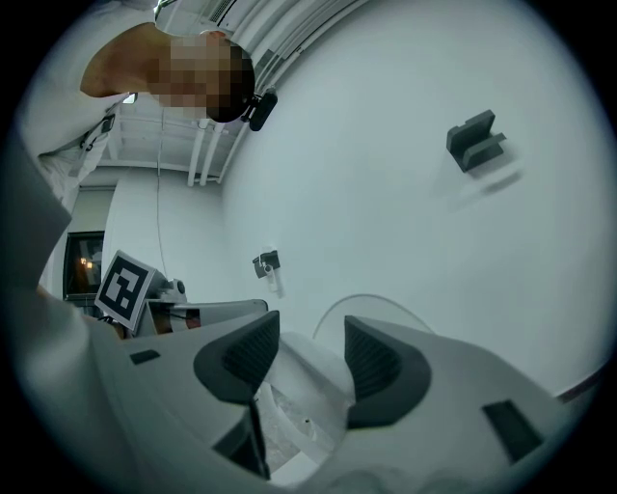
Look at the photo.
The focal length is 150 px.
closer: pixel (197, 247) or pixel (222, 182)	pixel (197, 247)
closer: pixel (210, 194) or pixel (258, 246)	pixel (258, 246)
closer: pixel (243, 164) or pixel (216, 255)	pixel (243, 164)
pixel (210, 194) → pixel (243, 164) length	0.92 metres
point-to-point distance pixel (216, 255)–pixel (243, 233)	0.69 metres
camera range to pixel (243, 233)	1.29 metres
